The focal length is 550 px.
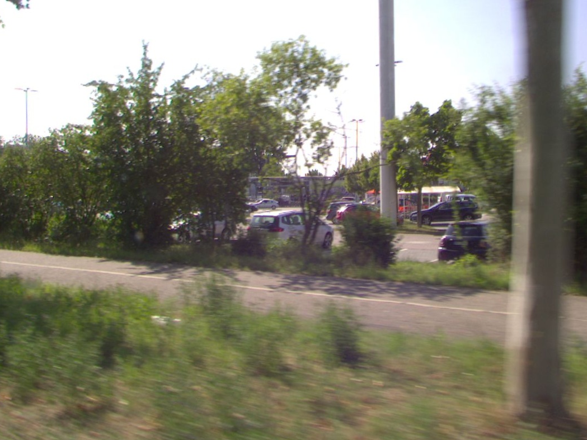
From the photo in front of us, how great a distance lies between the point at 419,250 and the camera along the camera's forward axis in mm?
22514

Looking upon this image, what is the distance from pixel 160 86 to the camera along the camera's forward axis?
585 inches

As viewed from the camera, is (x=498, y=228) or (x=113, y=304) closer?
(x=113, y=304)

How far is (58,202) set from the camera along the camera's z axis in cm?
1934

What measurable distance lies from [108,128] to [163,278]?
6.53 m

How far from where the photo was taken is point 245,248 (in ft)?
45.7

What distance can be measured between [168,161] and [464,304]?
1186 cm

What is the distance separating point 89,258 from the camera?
1398 centimetres

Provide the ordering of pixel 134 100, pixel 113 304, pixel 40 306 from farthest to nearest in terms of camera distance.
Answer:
pixel 134 100, pixel 113 304, pixel 40 306

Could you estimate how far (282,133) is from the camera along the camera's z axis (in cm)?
1391

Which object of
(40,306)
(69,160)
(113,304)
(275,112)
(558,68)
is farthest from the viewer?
(69,160)

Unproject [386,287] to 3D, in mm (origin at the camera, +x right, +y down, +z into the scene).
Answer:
(1560, 1081, 9177)

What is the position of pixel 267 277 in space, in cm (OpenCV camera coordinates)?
(-48, 103, 1038)

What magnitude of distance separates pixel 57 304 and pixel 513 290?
22.1 ft

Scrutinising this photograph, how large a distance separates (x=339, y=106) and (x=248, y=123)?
224cm

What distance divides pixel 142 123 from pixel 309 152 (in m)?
5.29

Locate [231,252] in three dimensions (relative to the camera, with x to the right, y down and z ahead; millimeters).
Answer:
(-1542, 768, 13704)

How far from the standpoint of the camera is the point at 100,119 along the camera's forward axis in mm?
13586

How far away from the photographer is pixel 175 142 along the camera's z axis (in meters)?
16.3

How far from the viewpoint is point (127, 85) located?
16.1 metres

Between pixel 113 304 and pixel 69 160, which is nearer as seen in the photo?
pixel 113 304

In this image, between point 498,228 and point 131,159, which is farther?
point 131,159

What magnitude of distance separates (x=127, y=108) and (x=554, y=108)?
13.4 metres
